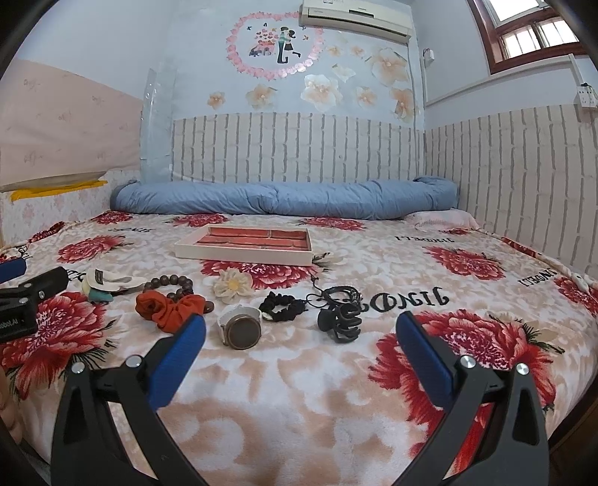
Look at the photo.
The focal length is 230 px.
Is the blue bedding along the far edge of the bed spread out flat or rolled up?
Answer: It is rolled or bundled up into a long shape.
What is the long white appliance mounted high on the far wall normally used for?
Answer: It is normally used to cool or heat the air in a room.
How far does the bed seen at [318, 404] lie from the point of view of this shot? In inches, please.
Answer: 6.5 inches.
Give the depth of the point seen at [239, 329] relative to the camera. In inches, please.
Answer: 9.5 inches.
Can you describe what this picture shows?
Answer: A two-jawed gripper with blue pads is held over a bed with a red-flowered cover, where a shallow tray and several small items such as hair ties and a beaded loop are laid out in front of a decorated wall.
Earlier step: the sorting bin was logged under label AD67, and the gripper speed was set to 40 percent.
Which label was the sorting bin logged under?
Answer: Label AD67
